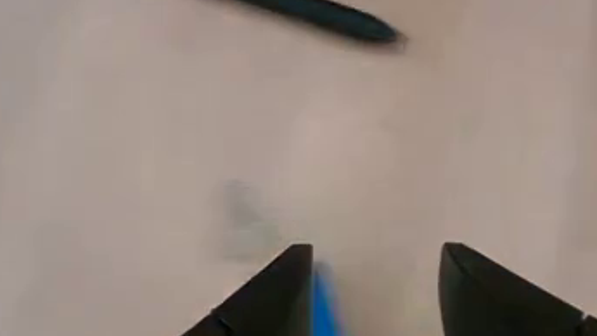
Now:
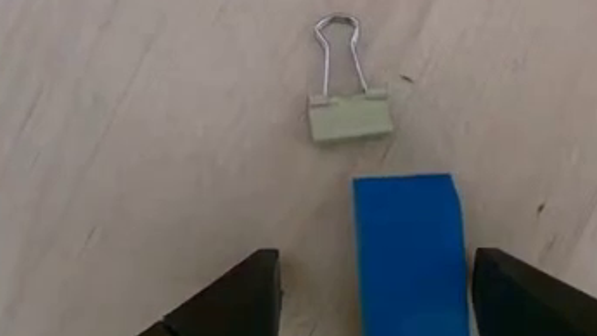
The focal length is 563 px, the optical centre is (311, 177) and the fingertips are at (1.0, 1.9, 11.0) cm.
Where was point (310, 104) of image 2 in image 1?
[231, 232]
